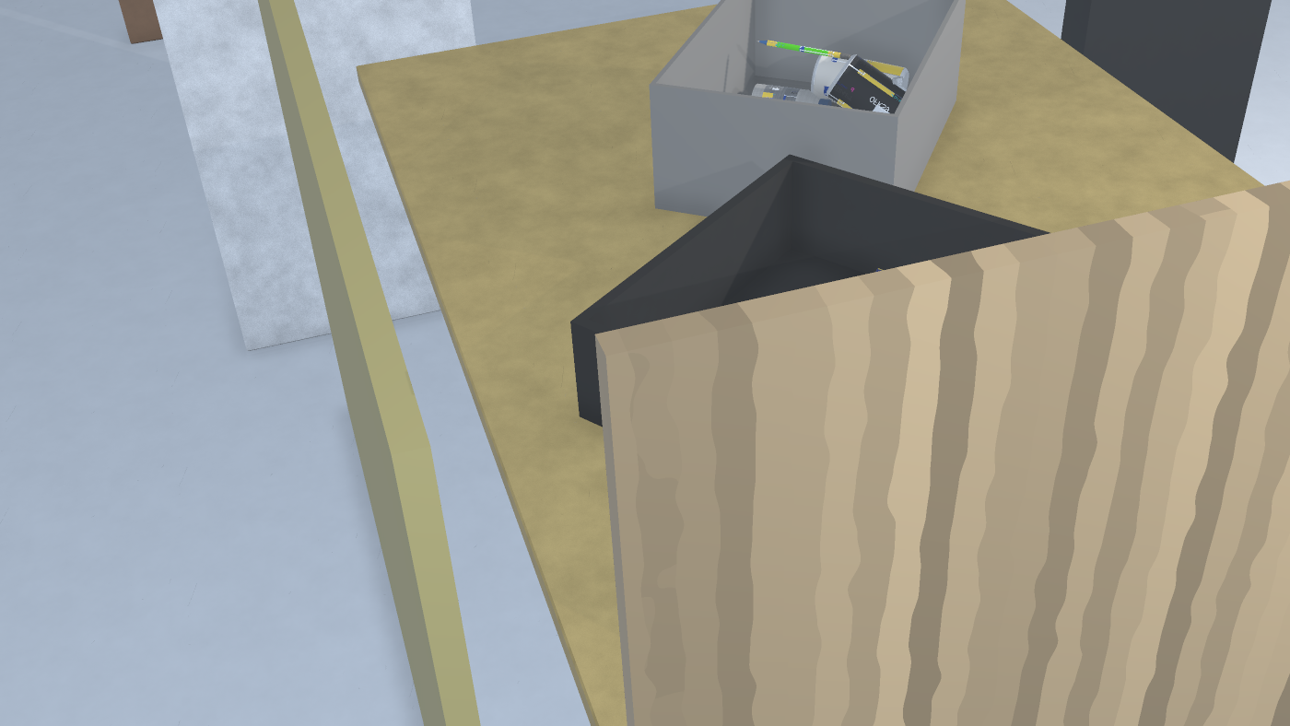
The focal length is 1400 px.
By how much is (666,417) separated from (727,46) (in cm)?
126.2

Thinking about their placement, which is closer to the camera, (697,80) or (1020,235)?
(1020,235)

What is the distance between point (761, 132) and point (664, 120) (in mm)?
122

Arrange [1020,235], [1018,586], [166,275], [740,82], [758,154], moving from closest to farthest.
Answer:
1. [1018,586]
2. [1020,235]
3. [758,154]
4. [740,82]
5. [166,275]

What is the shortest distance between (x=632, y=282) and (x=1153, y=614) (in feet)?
2.069

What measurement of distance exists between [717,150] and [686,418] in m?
0.991

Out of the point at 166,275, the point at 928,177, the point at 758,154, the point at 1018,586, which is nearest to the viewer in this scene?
the point at 1018,586

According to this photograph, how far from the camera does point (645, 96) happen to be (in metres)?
2.026

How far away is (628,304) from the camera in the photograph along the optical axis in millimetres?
1424

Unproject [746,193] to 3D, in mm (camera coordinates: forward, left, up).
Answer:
(1553, -113, 187)

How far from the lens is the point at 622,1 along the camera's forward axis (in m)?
3.966

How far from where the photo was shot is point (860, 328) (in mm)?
742

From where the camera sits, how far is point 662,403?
28.72 inches

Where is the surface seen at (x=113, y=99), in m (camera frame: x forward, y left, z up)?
(3.606, 1.365, 0.679)

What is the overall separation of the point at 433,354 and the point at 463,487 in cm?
39.3

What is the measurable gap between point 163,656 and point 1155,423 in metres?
1.635

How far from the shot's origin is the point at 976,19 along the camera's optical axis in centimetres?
218.6

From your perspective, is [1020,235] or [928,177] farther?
[928,177]

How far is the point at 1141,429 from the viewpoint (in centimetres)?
86.0

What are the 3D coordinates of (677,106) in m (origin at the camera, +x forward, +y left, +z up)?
(1.672, -0.039, 0.306)

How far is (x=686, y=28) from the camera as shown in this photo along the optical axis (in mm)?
2211

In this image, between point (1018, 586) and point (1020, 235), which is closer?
point (1018, 586)

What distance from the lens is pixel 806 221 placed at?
5.382 feet
